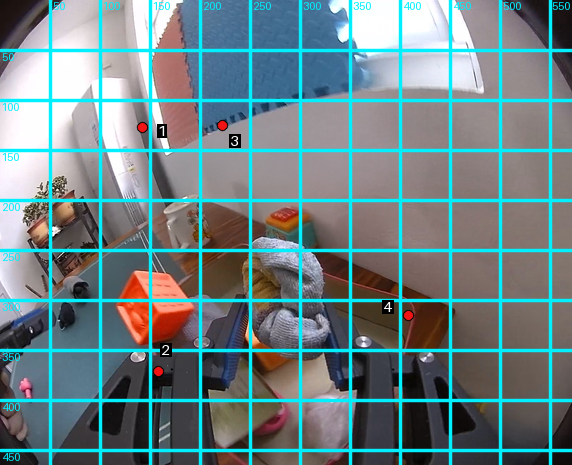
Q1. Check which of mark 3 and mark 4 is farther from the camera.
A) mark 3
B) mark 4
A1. A

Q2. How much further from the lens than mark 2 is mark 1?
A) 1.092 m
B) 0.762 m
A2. A

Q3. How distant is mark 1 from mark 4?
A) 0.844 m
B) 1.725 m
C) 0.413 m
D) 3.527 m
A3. B

